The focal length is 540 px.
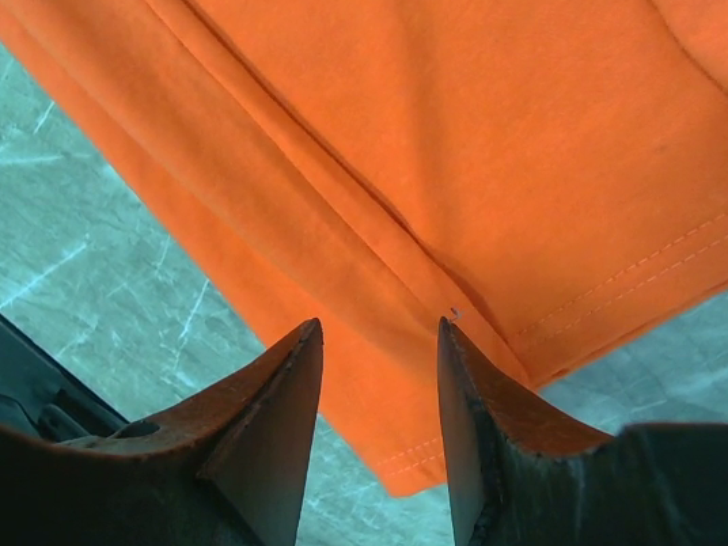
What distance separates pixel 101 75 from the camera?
0.619 feet

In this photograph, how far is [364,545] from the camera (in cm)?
26.3

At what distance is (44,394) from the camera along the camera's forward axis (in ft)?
1.010

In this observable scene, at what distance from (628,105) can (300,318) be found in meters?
0.137

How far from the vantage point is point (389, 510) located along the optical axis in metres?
0.246

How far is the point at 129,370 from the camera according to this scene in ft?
0.902

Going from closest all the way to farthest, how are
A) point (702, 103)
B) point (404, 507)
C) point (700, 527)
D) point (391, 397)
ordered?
1. point (700, 527)
2. point (702, 103)
3. point (391, 397)
4. point (404, 507)

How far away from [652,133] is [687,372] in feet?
0.260

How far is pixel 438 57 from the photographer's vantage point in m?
0.154

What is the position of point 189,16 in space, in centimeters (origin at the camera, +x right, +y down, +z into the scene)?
(-5.7, -8.3, 17.6)

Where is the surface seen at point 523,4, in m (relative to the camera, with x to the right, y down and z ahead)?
(0.043, -0.072, 0.140)

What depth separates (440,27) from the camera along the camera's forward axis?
15.1 centimetres

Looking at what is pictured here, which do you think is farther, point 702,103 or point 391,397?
point 391,397

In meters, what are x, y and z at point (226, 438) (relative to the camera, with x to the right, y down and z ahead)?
(-0.019, 0.023, 0.074)

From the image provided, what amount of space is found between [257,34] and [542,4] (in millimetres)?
89

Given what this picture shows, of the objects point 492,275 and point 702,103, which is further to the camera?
point 492,275

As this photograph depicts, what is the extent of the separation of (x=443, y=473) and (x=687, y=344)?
0.105 m

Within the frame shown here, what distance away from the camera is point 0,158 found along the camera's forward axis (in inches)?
9.70

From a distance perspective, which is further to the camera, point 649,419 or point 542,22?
point 649,419

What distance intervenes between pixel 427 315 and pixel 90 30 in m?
0.150

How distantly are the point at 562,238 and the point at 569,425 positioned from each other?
95 mm

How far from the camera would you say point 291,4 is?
16.5 centimetres

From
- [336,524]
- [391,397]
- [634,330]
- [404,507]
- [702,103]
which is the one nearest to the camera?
[702,103]
